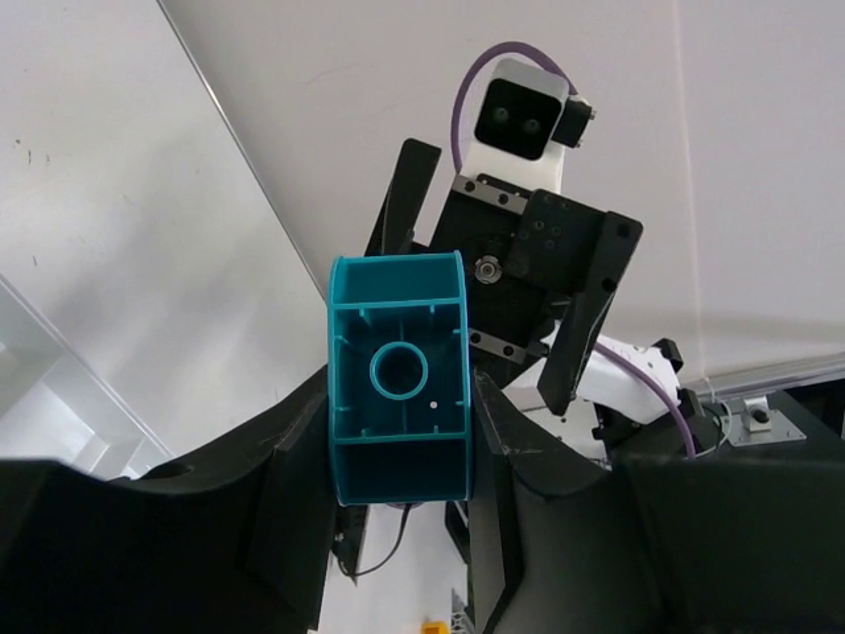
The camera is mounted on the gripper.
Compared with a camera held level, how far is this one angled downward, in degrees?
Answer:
~15 deg
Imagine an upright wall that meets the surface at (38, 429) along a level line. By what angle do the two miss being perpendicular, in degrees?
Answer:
~2 deg
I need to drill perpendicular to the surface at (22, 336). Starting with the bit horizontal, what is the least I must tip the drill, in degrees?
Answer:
~3 deg
